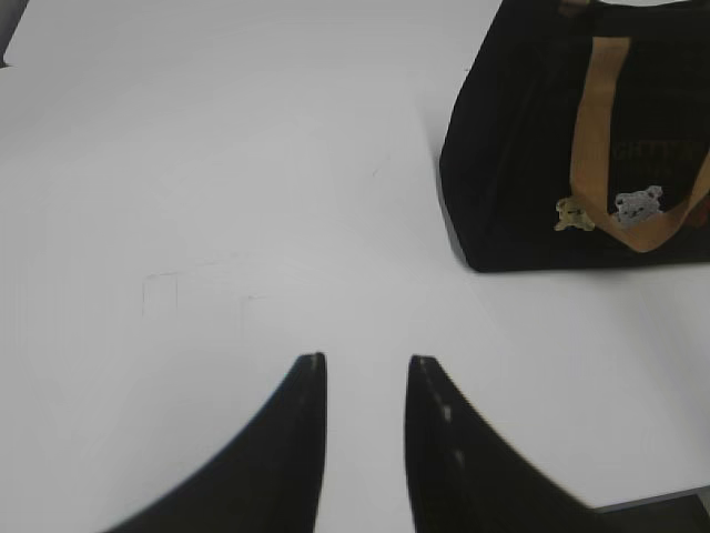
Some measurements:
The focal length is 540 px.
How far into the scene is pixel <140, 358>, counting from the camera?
About 39.9 cm.

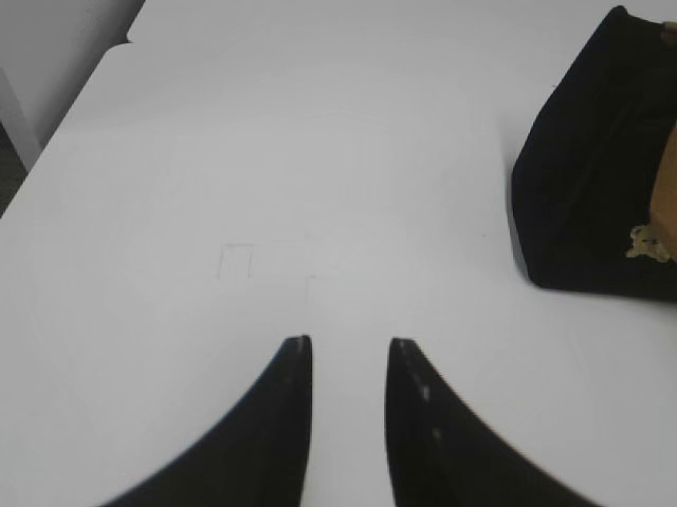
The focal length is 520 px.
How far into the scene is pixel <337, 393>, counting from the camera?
About 37.2 cm.

